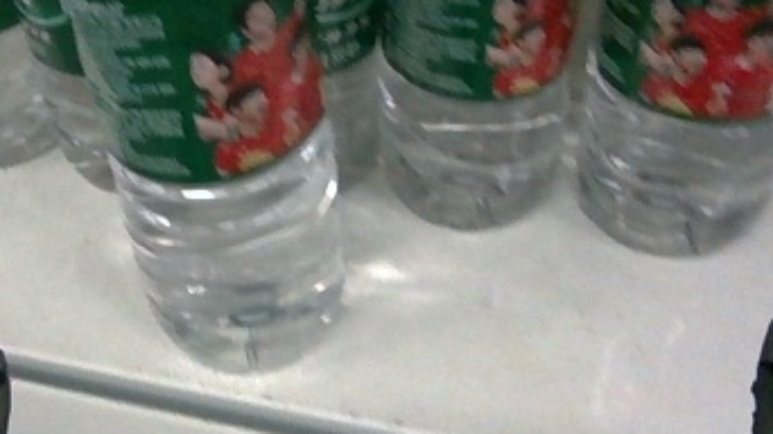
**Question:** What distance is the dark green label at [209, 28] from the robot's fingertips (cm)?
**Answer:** 11.2 centimetres, roughly.

